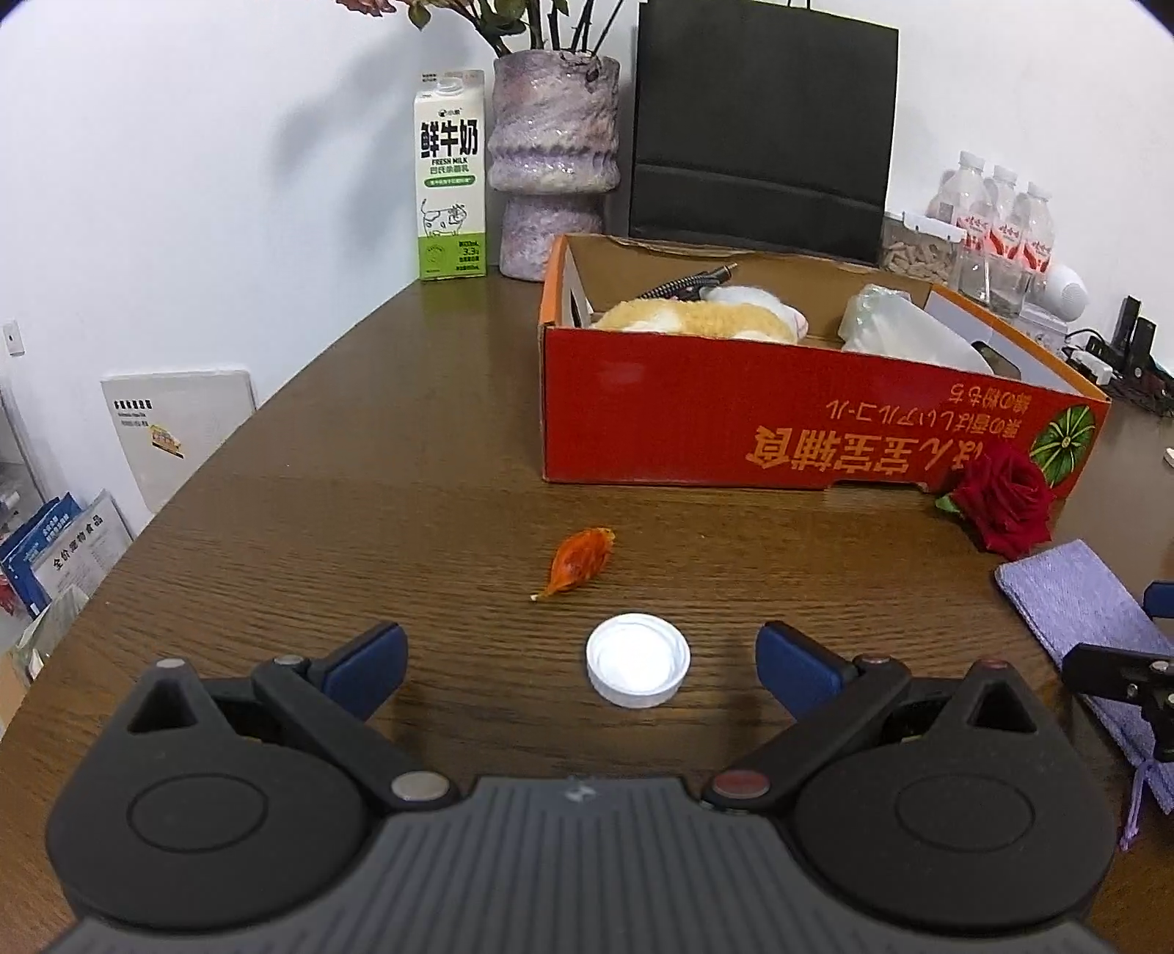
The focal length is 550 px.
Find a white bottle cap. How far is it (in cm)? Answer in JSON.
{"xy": [637, 659], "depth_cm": 15.2}
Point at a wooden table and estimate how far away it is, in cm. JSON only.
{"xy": [353, 470], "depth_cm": 24.7}
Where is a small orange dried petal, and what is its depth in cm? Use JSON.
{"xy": [580, 560], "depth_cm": 18.7}
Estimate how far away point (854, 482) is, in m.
0.248
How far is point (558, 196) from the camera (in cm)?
47.7
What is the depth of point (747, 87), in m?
0.398
